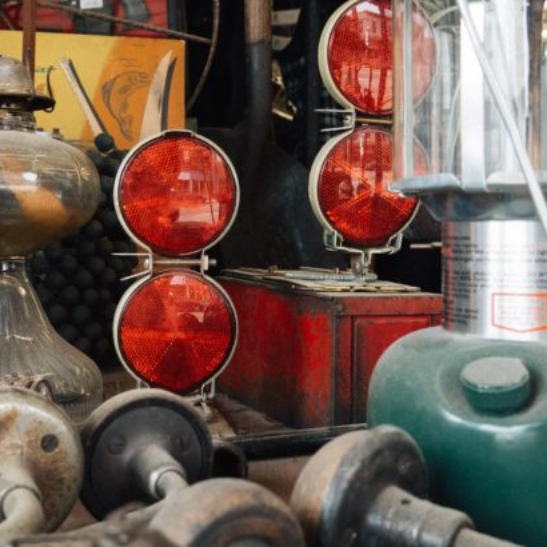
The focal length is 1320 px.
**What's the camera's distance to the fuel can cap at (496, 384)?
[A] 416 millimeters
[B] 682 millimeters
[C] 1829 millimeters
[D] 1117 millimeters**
[B] 682 millimeters

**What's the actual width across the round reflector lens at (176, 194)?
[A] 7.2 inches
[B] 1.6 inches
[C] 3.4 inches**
[C] 3.4 inches

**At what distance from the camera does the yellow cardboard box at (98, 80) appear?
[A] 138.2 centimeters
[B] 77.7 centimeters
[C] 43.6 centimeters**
[A] 138.2 centimeters

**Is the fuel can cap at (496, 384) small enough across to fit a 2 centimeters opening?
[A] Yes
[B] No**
[B] No

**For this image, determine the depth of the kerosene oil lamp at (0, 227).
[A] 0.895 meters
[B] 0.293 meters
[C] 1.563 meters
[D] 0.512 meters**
[A] 0.895 meters

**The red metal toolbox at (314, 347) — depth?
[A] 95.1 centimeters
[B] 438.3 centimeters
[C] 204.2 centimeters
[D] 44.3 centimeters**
[A] 95.1 centimeters

